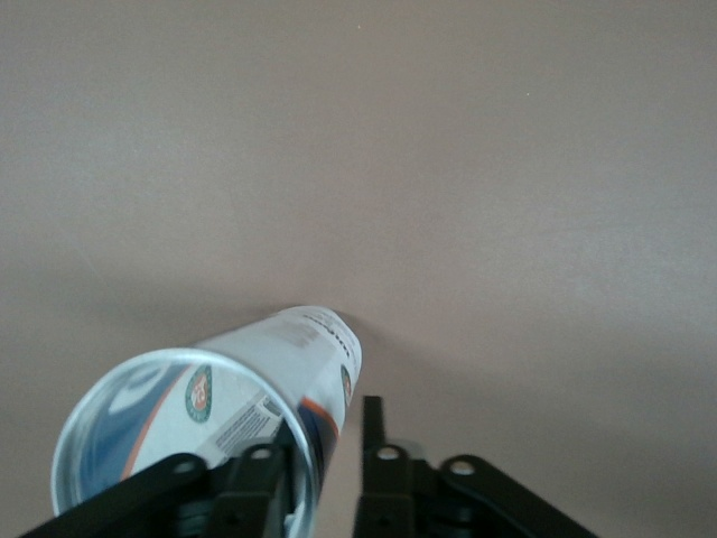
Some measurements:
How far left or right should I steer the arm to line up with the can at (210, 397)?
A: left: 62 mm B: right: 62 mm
A
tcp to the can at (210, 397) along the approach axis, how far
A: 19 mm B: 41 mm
B
